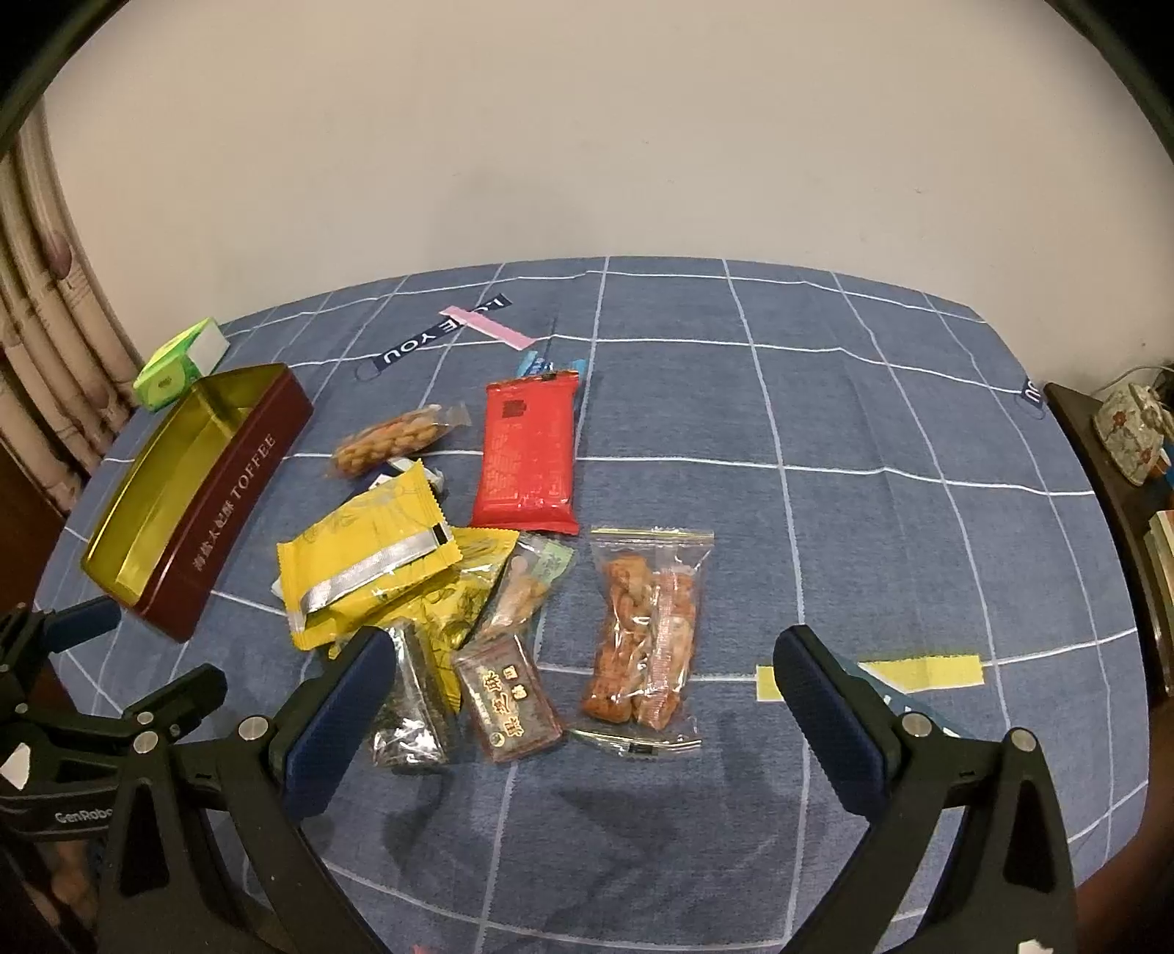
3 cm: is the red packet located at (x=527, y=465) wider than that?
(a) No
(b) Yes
b
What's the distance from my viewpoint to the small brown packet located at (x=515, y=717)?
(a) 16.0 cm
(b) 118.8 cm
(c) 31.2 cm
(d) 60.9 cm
a
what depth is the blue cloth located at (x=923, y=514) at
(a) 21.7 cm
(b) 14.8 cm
a
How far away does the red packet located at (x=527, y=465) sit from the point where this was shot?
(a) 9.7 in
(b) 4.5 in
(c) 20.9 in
a
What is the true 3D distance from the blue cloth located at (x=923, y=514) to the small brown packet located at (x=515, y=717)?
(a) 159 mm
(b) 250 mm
b
